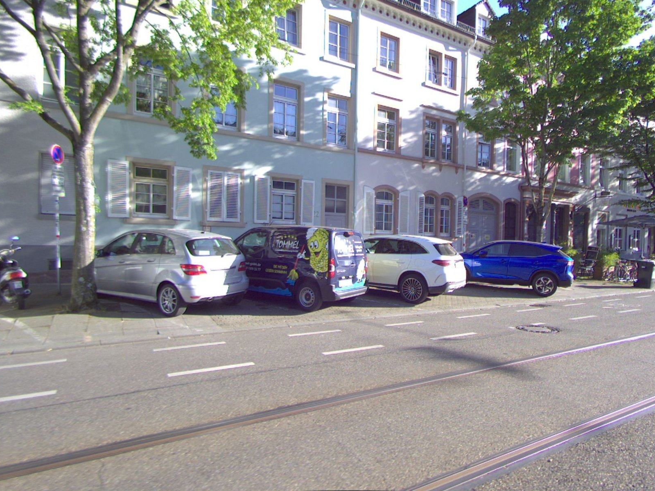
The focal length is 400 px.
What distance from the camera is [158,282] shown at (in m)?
8.11

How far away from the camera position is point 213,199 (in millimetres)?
13437

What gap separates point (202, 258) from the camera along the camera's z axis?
25.9 ft

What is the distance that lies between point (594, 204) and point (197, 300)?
83.8 ft

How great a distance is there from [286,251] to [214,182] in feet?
18.3

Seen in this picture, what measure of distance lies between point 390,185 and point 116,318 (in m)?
12.0

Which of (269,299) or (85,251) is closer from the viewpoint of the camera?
(85,251)

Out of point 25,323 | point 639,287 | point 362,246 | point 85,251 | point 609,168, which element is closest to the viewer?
point 25,323

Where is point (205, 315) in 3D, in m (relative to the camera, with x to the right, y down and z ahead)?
(-2.38, 1.33, 8.07)

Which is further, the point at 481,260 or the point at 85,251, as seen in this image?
the point at 481,260

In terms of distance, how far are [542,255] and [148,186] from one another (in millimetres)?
12318

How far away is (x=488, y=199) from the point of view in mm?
20088

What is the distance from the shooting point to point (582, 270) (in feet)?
65.0

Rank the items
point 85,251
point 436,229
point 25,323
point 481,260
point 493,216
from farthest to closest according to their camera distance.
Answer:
point 493,216
point 436,229
point 481,260
point 85,251
point 25,323

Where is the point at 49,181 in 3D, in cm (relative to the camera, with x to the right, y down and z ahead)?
(-623, -137, 952)

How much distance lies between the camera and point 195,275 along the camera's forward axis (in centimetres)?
783

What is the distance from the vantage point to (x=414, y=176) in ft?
57.3

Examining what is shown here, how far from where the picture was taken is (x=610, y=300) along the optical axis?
10717 millimetres

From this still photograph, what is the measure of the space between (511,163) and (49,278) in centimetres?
2053

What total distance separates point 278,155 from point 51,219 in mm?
6925

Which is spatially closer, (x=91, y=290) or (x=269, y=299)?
(x=91, y=290)

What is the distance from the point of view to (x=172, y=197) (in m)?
12.9

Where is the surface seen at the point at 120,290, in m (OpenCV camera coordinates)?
(-4.30, 0.90, 8.69)
